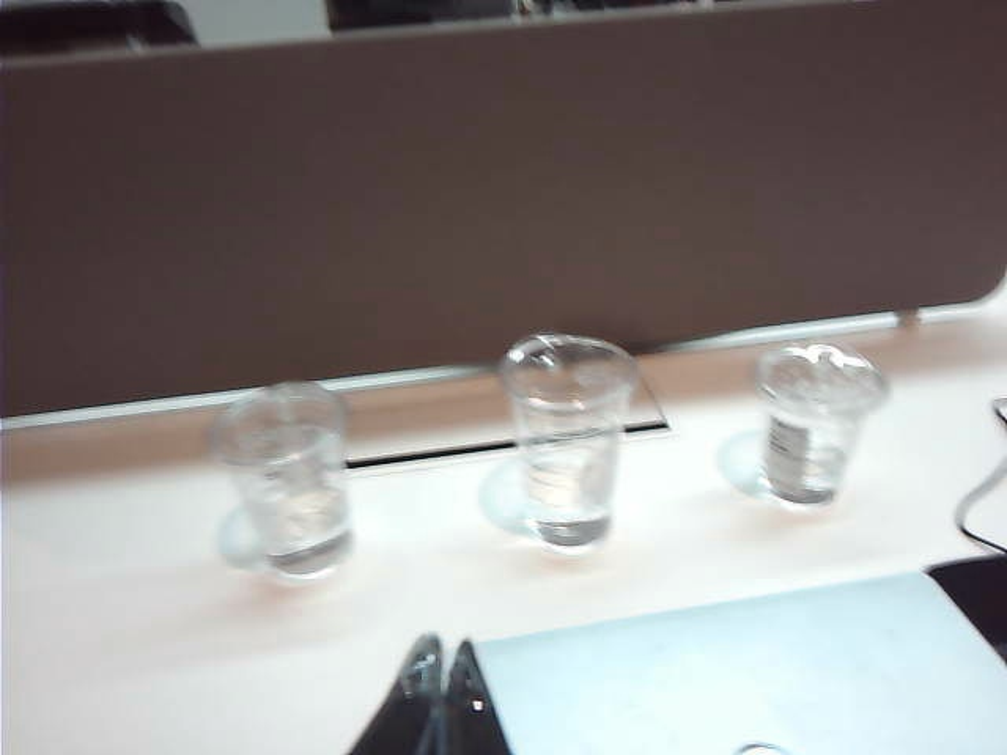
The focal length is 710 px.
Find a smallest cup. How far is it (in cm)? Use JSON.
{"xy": [820, 389], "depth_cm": 52.0}
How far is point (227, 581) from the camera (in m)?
0.54
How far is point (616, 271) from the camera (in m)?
0.72
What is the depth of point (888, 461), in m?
0.61
